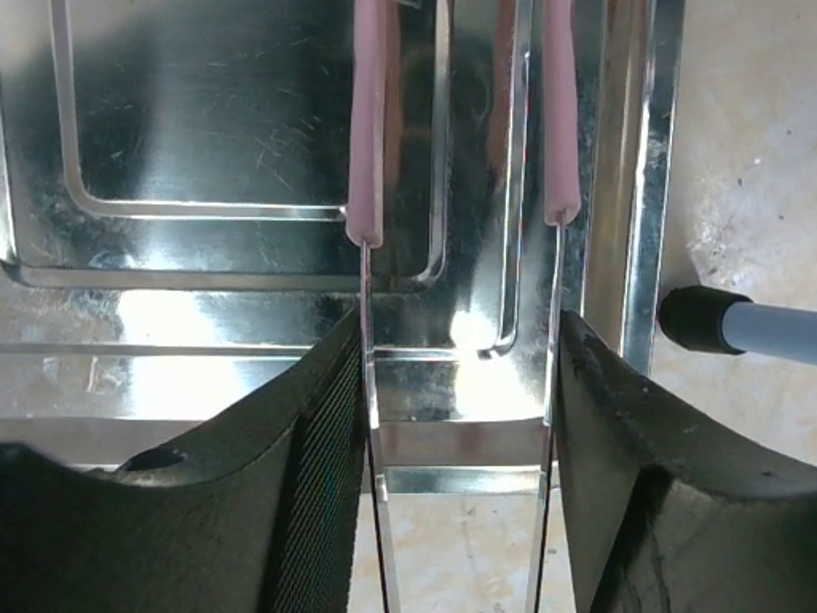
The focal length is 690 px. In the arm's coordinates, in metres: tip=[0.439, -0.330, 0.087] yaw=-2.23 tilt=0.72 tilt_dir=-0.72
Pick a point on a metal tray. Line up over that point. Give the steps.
Metal tray: at (69, 256)
Spot straight below the gripper: (451, 271)
Offset right in the image ≈ -0.114 m
Offset up in the image ≈ 0.005 m
Image right, in the arm's axes = (cos(yaw), sin(yaw)) = (cos(-2.23), sin(-2.23)) = (-0.612, -0.790)
Image up, in the arm's axes = (-sin(yaw), cos(yaw)) = (0.790, -0.612)
Move = offset right × image right + offset up × image up = -0.114 × (-0.612, -0.790) + 0.005 × (0.790, -0.612) = (0.074, 0.087) m
Goal = tip + move = (0.439, -0.330) + (0.074, 0.087) = (0.513, -0.243) m
Length of the move = √(0.074² + 0.087²) = 0.114 m
Lined up already (within 0.02 m)? 0.114 ≥ 0.02, so no
